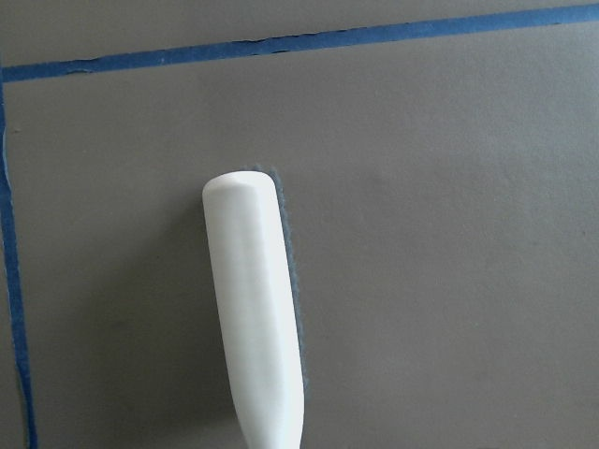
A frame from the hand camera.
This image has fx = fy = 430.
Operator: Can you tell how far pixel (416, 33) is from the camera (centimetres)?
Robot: That's 27.3 cm.
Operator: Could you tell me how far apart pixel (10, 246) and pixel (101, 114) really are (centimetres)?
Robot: Around 11.0 cm, point to point.
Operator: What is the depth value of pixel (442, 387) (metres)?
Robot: Pixel (442, 387) sits about 0.282 m away.
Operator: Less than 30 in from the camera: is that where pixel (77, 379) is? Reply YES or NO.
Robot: YES
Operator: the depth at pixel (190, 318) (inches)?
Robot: The camera is 11.4 in from pixel (190, 318).
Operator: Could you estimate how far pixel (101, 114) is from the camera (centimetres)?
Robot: Roughly 28.5 cm.
